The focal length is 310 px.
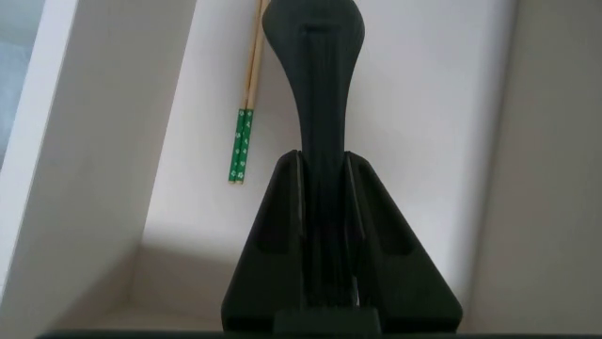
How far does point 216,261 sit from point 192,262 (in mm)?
28

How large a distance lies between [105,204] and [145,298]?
0.136 metres

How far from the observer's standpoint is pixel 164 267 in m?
0.336

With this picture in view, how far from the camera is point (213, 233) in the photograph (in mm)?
327

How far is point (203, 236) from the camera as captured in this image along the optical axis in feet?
1.082

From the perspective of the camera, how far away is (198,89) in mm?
325

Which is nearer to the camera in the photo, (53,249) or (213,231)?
(53,249)

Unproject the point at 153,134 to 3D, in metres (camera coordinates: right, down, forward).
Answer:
(-0.149, -0.034, 0.310)

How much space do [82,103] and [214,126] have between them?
0.418 ft

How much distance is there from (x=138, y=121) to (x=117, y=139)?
0.098 ft

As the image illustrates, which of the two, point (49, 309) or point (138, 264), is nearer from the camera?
point (49, 309)

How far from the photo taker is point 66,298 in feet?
0.787

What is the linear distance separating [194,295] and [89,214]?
14.2 centimetres

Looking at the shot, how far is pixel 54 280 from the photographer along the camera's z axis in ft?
0.738

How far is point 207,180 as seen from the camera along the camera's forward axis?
0.330 m

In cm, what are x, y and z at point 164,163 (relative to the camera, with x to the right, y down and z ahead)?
(-14.7, -0.5, 33.1)

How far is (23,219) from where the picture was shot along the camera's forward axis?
19.3 centimetres

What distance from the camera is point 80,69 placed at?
21.0cm

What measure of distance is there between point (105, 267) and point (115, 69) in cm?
17.7

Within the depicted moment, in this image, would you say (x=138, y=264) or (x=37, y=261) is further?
(x=138, y=264)

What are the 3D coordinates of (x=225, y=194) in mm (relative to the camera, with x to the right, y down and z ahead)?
(-80, 29, 328)
